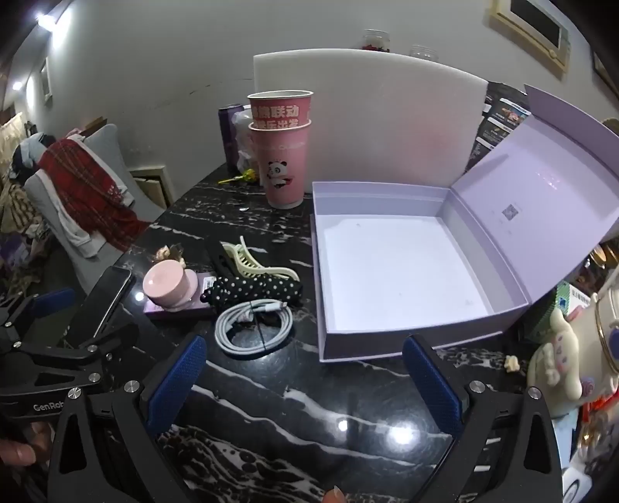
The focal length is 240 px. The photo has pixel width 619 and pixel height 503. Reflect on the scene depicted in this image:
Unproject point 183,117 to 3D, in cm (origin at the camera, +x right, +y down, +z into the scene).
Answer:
(-40.3, -48.8, 60.6)

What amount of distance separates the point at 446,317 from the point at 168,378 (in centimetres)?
25.9

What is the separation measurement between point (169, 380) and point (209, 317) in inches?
6.85

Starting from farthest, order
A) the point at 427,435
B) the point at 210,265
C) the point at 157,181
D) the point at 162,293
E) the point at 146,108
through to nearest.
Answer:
the point at 157,181 > the point at 146,108 > the point at 210,265 > the point at 162,293 > the point at 427,435

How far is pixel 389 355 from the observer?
0.202 m

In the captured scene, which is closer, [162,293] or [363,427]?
[363,427]

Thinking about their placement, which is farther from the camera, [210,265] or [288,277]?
[210,265]

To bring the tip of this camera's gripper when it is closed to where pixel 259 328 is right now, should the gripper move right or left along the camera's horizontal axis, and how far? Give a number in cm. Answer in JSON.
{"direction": "left", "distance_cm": 4.6}

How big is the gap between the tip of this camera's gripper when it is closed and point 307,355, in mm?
93

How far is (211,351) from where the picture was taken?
0.210 meters

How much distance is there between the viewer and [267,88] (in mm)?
294

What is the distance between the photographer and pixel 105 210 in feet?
2.026

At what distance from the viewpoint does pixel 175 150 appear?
71.7cm

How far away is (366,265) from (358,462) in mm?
213

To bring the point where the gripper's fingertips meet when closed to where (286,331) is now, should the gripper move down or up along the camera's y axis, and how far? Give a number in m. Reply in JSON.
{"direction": "down", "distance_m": 0.025}

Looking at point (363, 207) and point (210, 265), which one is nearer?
point (210, 265)

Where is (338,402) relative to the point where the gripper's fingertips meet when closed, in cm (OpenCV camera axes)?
(2.7, 8.1, 4.8)

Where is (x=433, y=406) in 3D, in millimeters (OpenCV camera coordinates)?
(50, 55, 71)

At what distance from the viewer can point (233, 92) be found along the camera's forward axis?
0.513 meters

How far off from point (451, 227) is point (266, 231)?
0.918 ft

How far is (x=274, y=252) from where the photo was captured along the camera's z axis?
0.302m

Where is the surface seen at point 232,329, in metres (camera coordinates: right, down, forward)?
(-0.073, 0.066, 0.227)

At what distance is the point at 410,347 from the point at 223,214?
0.342 metres

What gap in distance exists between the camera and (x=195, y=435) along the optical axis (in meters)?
0.152

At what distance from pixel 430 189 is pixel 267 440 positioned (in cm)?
37.5

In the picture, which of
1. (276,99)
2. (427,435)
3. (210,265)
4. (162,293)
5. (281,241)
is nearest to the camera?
(427,435)

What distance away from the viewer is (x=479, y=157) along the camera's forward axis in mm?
298
